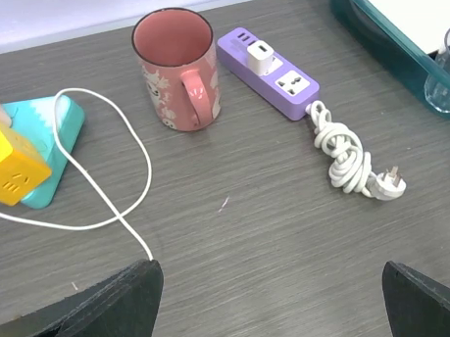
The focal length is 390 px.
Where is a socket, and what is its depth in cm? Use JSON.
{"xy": [232, 55], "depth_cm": 51.3}
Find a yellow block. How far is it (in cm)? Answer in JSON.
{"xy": [15, 168], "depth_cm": 38.4}
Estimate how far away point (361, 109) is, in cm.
53.1
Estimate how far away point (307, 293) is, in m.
0.43
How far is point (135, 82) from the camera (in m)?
0.53
